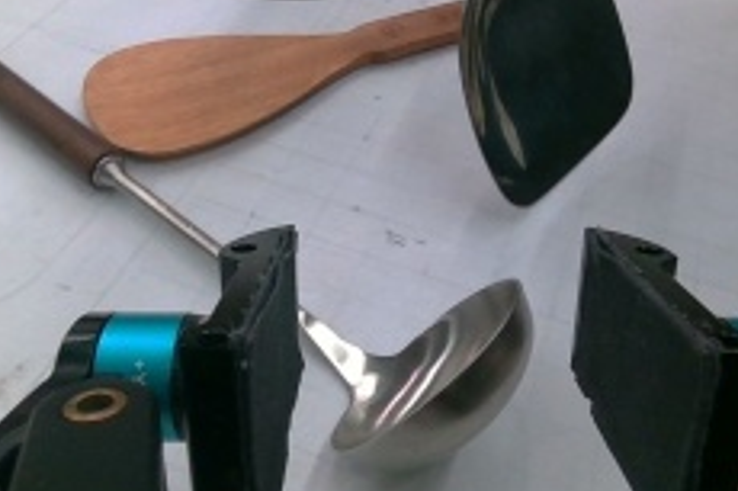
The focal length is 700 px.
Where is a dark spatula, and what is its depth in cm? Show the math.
Position in the image: (547, 46)
Edge pixels: (460, 56), (615, 5)
Size in the image = sqrt((615 - 460)^2 + (56 - 5)^2) = 163 px
Real size ≈ 5.8 cm
Depth = focal length * real size / size in the image = 700 * 5.8 / 163 = 24.9 cm
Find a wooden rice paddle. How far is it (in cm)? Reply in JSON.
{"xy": [223, 88], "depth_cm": 31.0}
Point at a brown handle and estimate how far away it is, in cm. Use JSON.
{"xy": [14, 104], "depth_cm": 28.6}
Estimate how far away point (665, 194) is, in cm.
29.3
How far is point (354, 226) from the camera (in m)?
0.27
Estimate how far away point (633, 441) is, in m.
0.09
